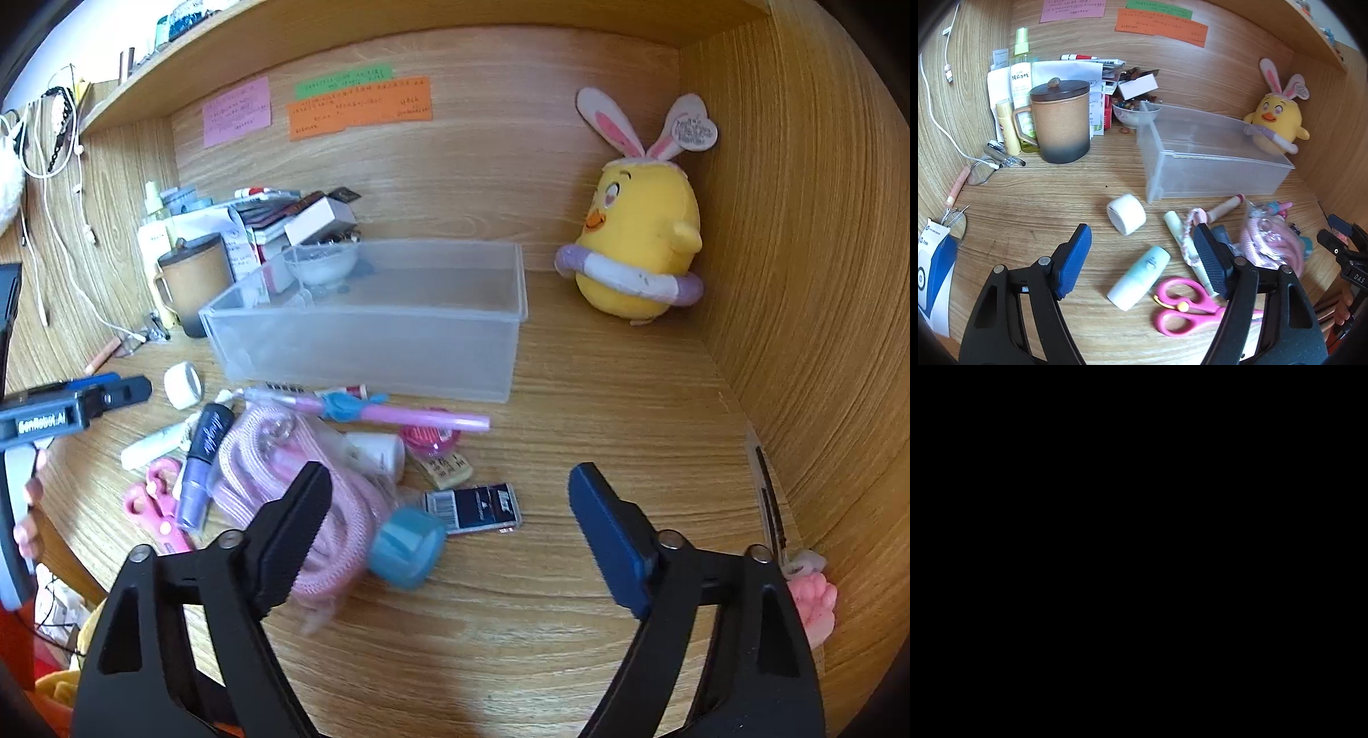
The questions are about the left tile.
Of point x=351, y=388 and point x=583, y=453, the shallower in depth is point x=583, y=453.
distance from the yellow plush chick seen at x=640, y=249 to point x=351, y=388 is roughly 10.7 in
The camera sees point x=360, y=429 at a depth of 9.4 in.
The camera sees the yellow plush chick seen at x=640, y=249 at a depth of 10.5 in.
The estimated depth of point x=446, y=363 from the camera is 9.4 in.
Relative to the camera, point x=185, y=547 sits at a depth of 5.8 in.
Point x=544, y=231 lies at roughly 16.6 in from the camera.
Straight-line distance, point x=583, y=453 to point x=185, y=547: 10.1 in.
